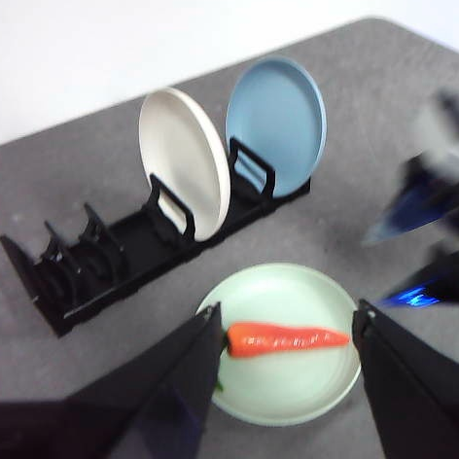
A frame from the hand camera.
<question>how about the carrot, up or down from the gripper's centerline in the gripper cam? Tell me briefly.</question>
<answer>Down, as the camera sees it.</answer>
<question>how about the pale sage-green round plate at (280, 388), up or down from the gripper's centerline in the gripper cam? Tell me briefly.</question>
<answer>Down, as the camera sees it.</answer>
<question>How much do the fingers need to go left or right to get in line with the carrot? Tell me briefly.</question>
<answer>About 4.6cm to the left.</answer>
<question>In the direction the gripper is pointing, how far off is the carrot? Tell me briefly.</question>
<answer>About 30.9cm along the axis.</answer>
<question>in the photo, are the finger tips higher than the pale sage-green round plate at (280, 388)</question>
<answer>Yes.</answer>
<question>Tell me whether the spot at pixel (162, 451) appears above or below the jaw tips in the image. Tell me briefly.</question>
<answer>In the image, the spot at pixel (162, 451) is below the jaw tips.</answer>
